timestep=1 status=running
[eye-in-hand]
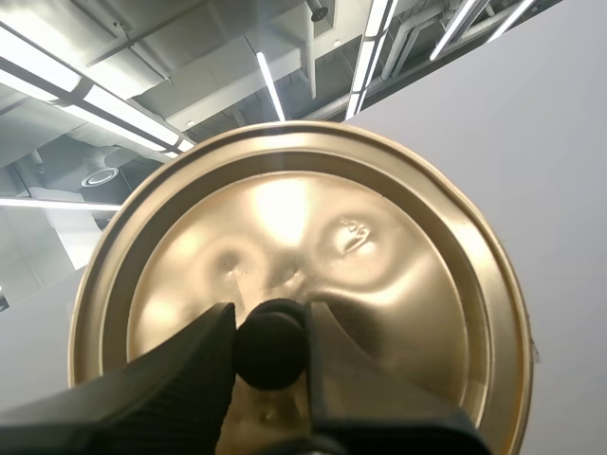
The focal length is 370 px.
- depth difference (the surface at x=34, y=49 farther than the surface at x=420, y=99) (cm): 46
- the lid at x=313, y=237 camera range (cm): 14
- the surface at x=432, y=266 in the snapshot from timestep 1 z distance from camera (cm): 13
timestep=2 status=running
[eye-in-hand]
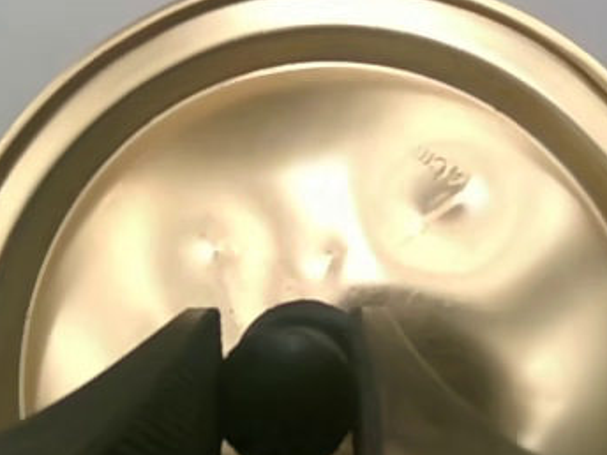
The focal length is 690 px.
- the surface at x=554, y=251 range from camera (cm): 13
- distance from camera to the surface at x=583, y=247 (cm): 13
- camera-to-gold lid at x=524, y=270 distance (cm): 14
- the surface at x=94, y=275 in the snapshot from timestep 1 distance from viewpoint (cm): 14
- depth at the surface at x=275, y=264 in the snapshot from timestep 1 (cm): 14
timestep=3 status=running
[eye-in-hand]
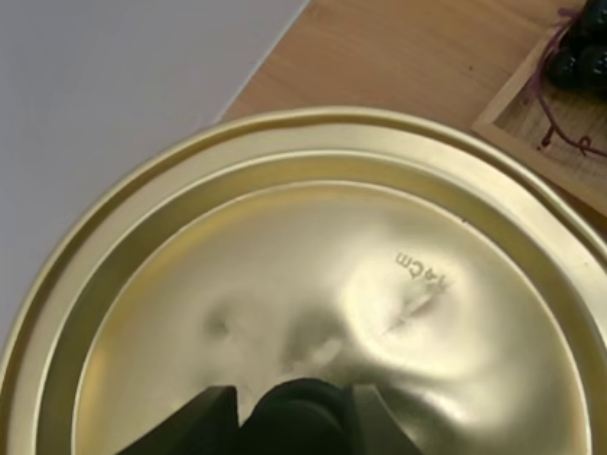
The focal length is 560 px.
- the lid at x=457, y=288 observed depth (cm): 14
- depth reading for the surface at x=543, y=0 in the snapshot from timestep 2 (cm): 33
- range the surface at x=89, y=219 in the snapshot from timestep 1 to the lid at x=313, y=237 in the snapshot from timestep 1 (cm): 375
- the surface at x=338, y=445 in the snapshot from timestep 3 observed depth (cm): 11
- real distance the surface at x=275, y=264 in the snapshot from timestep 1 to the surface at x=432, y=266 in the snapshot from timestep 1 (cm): 6
